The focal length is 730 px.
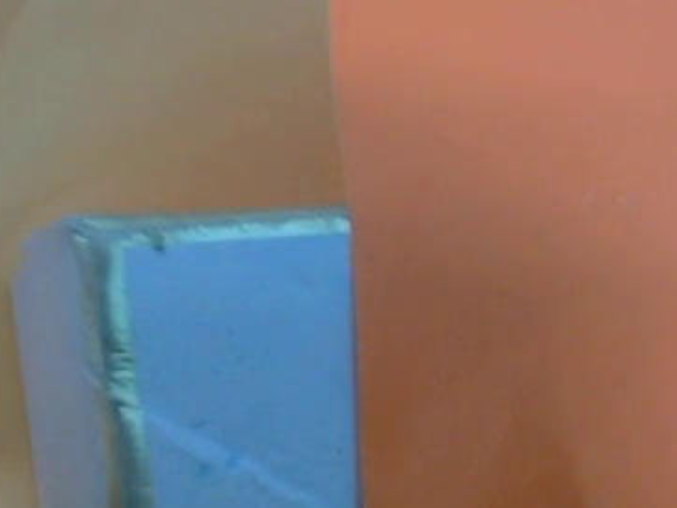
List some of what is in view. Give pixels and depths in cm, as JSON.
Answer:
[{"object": "box", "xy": [227, 494], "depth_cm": 6.9}, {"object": "raised paper", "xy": [607, 250], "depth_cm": 11.2}]

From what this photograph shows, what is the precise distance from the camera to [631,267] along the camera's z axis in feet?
0.369

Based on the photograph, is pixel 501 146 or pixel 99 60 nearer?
pixel 501 146

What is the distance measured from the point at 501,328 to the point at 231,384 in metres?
0.050

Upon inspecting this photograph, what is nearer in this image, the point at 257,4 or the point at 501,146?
the point at 501,146

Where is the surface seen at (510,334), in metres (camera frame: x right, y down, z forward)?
(0.025, 0.012, 0.106)

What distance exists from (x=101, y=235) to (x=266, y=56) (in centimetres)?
9.4

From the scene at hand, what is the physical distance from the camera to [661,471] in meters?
0.110

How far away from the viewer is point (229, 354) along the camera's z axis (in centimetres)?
6.9

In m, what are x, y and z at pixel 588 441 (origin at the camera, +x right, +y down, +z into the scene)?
(0.037, 0.028, 0.107)

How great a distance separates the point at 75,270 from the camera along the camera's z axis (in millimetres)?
66

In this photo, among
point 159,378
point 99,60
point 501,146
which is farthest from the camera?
point 99,60

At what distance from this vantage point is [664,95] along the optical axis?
0.387 feet

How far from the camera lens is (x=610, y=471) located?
107mm

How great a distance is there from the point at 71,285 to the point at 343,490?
1.38 inches

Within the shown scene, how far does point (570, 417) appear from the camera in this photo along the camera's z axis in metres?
0.107

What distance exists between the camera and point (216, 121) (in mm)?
144
